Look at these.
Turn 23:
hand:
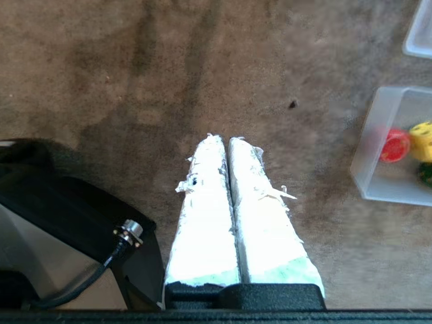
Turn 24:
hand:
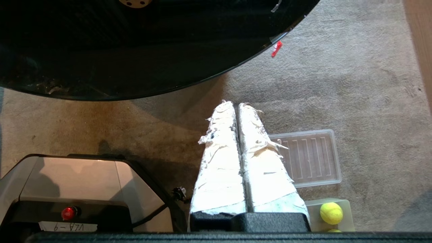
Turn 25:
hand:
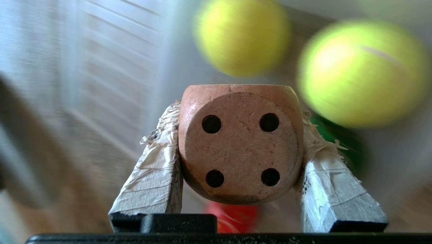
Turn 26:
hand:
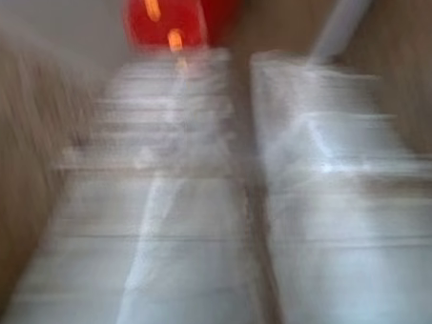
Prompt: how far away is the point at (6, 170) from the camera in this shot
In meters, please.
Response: The camera is separated from the point at (6, 170) by 0.470 m.

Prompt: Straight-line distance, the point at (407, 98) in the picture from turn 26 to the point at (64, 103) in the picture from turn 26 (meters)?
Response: In the real scene, the point at (407, 98) in the picture from turn 26 and the point at (64, 103) in the picture from turn 26 are separated by 0.225 m, point to point.

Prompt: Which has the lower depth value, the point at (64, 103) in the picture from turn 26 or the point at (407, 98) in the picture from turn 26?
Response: Between the point at (64, 103) in the picture from turn 26 and the point at (407, 98) in the picture from turn 26, the one that comes first in depth is the point at (407, 98) in the picture from turn 26.

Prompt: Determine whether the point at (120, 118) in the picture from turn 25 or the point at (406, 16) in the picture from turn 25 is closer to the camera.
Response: Of the point at (120, 118) in the picture from turn 25 and the point at (406, 16) in the picture from turn 25, nearest the camera position is the point at (406, 16) in the picture from turn 25.

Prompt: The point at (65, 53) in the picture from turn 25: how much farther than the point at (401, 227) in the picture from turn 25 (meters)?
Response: Along the optical axis, the point at (65, 53) in the picture from turn 25 is offset behind the point at (401, 227) in the picture from turn 25 by 0.186 m.

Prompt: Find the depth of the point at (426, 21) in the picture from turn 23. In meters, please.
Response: The camera sees the point at (426, 21) in the picture from turn 23 at a depth of 0.439 m.

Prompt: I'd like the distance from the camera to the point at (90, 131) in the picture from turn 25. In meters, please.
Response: Seen from the camera, the point at (90, 131) in the picture from turn 25 lies at a depth of 0.387 m.

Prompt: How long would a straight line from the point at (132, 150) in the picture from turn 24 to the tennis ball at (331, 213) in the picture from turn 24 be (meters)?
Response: Taking depth into account, the point at (132, 150) in the picture from turn 24 and the tennis ball at (331, 213) in the picture from turn 24 are 0.662 m apart.

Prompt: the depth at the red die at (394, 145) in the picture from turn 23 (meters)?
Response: The red die at (394, 145) in the picture from turn 23 has a depth from the camera of 0.460 m.

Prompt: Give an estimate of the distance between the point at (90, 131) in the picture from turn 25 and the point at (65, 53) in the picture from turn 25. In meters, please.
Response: The actual distance between the point at (90, 131) in the picture from turn 25 and the point at (65, 53) in the picture from turn 25 is close to 0.139 m.

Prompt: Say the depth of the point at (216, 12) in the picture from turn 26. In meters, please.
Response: The distance between the lens and the point at (216, 12) in the picture from turn 26 is 0.317 m.

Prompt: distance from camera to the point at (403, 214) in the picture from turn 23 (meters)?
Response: The photo places the point at (403, 214) in the picture from turn 23 at a depth of 0.572 m.

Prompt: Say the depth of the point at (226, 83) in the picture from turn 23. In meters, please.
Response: The photo places the point at (226, 83) in the picture from turn 23 at a depth of 0.468 m.

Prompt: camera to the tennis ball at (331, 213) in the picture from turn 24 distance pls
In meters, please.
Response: The camera's distance to the tennis ball at (331, 213) in the picture from turn 24 comes out to 0.655 m.

